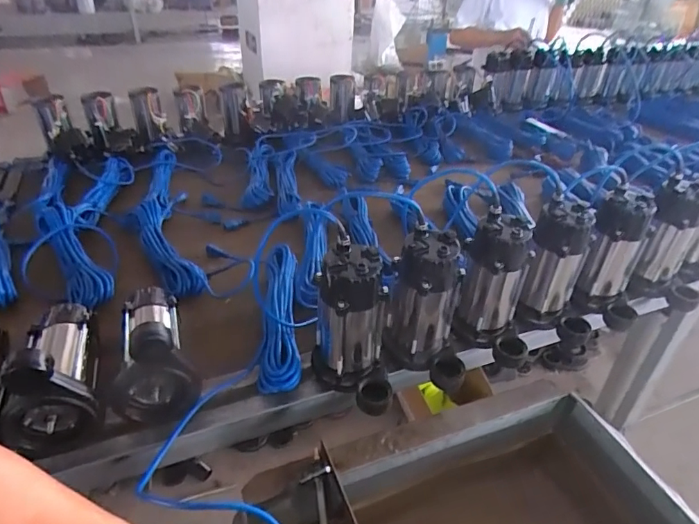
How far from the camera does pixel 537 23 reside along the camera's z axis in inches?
70.08

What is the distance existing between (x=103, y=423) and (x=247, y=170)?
31.78 inches

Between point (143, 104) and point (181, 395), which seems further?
point (143, 104)

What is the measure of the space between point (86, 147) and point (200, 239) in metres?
0.479

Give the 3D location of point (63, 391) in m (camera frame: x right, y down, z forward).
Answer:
(-0.372, 0.168, 0.617)

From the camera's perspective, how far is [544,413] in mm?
797

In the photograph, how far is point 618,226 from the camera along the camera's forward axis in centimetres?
84.4

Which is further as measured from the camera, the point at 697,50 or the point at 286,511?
the point at 697,50

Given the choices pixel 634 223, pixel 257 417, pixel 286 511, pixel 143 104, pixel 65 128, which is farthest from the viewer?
pixel 143 104

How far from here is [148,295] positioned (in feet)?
2.615

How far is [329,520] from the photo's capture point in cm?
59.9

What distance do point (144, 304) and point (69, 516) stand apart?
473 millimetres

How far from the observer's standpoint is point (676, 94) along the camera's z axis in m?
2.073

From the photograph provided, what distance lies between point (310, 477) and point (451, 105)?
4.714ft

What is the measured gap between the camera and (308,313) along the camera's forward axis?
0.923 meters

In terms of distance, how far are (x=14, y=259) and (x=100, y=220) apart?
0.625 ft

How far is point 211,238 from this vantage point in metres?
1.088

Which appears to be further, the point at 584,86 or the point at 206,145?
the point at 584,86

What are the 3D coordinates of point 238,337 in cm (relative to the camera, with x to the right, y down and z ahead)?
(-20.7, 14.2, 88.4)

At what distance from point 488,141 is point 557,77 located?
0.607 meters

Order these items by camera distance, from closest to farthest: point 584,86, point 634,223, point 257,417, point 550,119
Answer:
point 257,417 → point 634,223 → point 550,119 → point 584,86

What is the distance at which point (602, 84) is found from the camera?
188.5 cm

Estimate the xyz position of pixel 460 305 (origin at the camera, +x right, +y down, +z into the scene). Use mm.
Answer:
(198, 78, 850)
